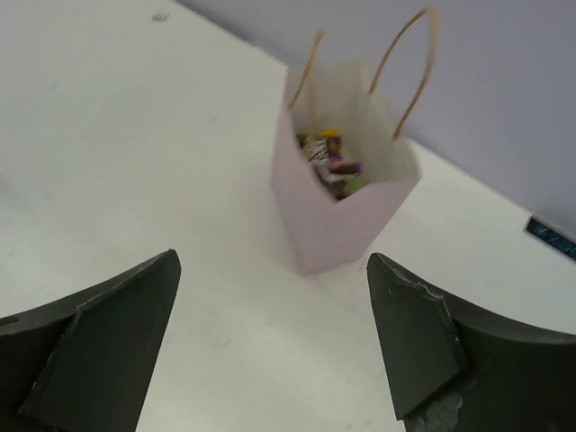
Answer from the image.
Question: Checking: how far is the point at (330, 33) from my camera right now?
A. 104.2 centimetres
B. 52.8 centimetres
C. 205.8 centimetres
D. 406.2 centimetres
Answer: B.

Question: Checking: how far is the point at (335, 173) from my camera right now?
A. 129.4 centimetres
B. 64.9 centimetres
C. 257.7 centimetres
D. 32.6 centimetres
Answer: D.

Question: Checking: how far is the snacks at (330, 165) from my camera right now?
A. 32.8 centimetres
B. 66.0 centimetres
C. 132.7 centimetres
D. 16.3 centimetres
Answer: A.

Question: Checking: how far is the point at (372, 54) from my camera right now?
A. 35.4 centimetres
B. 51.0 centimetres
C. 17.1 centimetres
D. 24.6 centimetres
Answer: B.

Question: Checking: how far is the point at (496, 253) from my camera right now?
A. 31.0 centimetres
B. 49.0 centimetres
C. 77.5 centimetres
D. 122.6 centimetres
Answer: B.

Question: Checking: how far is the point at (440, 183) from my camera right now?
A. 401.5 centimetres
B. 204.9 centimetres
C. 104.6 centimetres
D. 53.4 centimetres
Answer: D.

